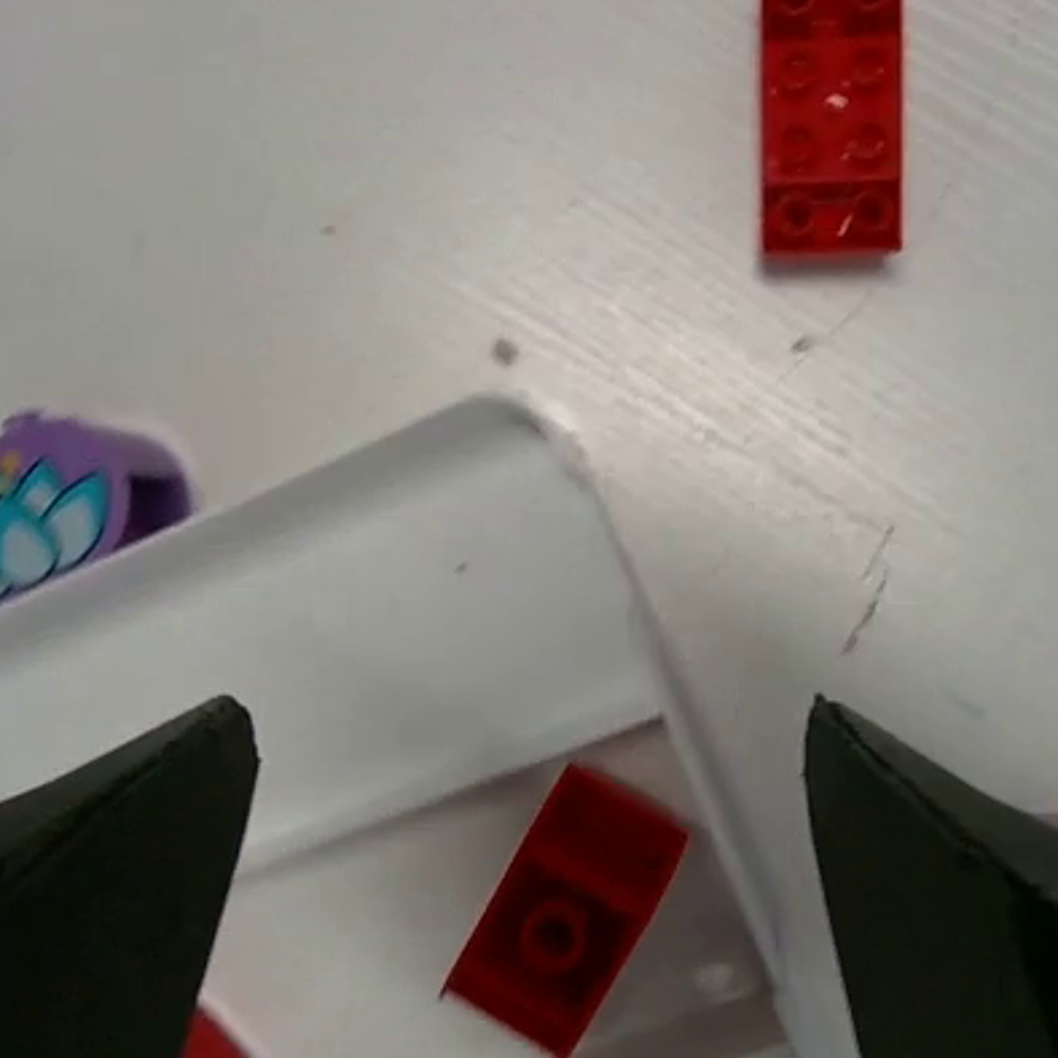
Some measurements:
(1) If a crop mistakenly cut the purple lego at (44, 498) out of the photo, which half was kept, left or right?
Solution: Right.
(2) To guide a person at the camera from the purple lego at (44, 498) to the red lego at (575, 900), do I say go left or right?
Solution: Right.
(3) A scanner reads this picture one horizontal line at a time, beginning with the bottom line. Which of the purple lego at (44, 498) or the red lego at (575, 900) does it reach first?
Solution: The red lego.
